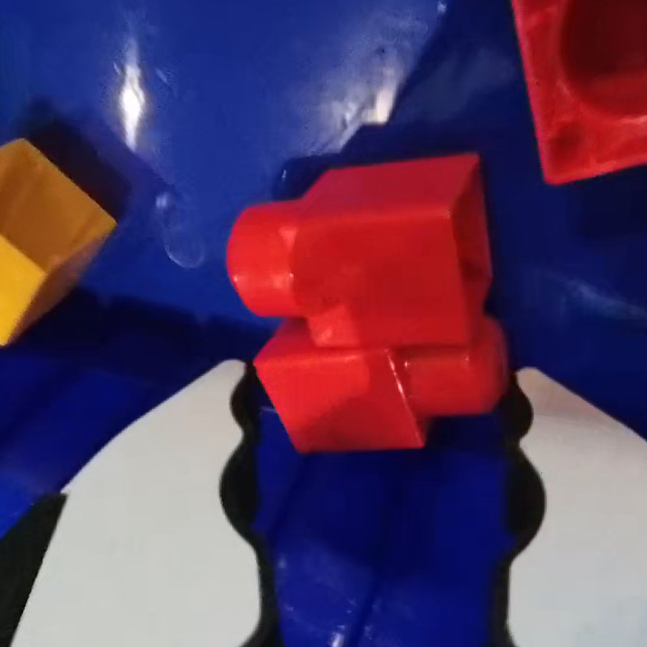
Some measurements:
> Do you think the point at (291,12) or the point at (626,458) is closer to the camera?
Of the two, the point at (291,12) and the point at (626,458), the one nearest the camera is the point at (626,458).
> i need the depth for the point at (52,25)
Along the camera's viewing axis, the point at (52,25) is 17.8cm out.
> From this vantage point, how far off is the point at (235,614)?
The range from the camera to the point at (235,614) is 7.1cm.
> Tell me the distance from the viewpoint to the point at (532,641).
Relative to the camera, the point at (532,641) sits at a depth of 6.4cm.
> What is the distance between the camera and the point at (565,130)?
In this image, the depth of the point at (565,130) is roughly 10.8cm.
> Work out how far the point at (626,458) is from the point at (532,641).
Measured point to point, the point at (626,458) and the point at (532,641) are 3.8cm apart.
